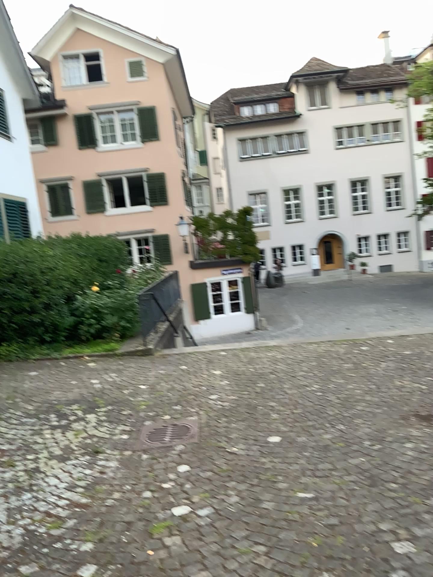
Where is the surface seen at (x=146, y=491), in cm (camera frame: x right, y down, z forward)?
(-50, 145, 339)

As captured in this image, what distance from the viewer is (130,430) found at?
4680 mm

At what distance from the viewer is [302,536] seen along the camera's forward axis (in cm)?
266

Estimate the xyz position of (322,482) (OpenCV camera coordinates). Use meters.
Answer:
(0.71, 1.33, 3.25)

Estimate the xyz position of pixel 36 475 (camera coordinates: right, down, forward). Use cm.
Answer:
(-144, 150, 380)

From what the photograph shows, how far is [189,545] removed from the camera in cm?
269

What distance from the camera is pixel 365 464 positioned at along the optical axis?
3.47 m

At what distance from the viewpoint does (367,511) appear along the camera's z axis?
2838 mm

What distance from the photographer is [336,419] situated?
4410 millimetres

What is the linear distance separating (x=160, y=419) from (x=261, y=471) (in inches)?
66.1

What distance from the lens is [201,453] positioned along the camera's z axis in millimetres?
3982

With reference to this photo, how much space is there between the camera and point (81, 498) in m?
3.37

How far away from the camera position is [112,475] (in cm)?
370

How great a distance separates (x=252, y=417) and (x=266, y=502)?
162 centimetres
